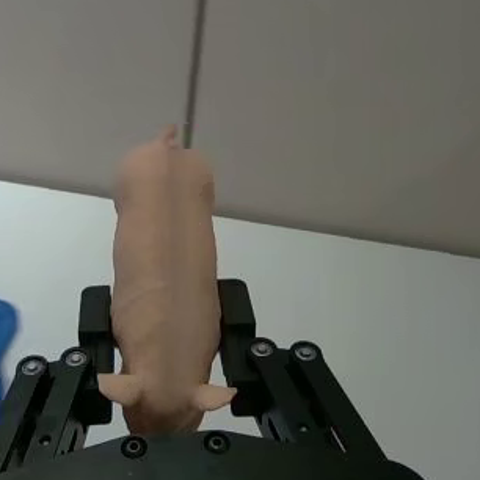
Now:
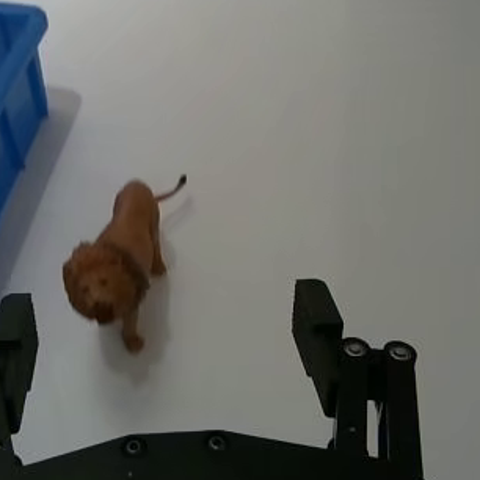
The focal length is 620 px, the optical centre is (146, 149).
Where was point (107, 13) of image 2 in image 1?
[84, 280]
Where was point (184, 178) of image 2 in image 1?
out of view
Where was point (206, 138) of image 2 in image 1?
hidden
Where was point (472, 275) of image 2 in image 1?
out of view
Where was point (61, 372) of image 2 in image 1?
out of view
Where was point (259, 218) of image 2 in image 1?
out of view
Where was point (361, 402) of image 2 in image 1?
on the gripper
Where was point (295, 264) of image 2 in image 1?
out of view
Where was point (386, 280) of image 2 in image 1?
out of view
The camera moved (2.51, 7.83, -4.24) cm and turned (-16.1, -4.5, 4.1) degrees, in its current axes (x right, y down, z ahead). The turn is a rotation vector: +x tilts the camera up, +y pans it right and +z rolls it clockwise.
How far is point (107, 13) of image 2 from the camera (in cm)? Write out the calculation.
Same point in image 1: (84, 280)
Lens distortion: small
Corrected for the turn = (84, 280) rotated by (16.1, 4.5, -4.1) degrees = (137, 106)
Disparity in y = 106 - 13 = 93 px
Pixels from centre = 106 - 149 = -43 px
Depth = (focal length * move down - pixels from centre * move ahead) / disparity = (620 * 7.83 - (-43) * (-4.24)) / 93 = (4854.6 - 182.32) / 93 = 4672.28 / 93 = 50.2 cm
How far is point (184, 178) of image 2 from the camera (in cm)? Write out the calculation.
Same point in image 1: out of view, so can't triangulate
Depth ~ 36.3 cm
